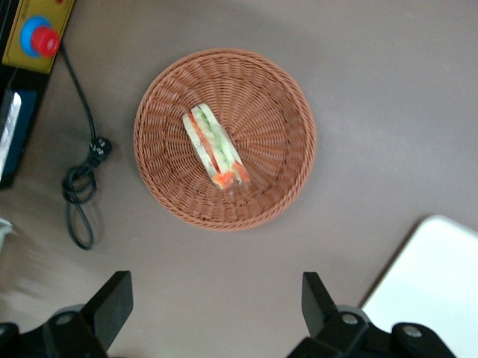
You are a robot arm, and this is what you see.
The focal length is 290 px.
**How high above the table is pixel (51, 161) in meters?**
0.000

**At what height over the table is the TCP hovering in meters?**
0.373

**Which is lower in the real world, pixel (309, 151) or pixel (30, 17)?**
pixel (309, 151)

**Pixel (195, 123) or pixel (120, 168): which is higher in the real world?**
pixel (195, 123)

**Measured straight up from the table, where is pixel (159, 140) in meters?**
0.020

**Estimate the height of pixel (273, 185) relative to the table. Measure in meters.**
0.021

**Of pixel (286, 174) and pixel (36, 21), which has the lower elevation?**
pixel (286, 174)

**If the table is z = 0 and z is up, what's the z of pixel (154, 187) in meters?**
0.055

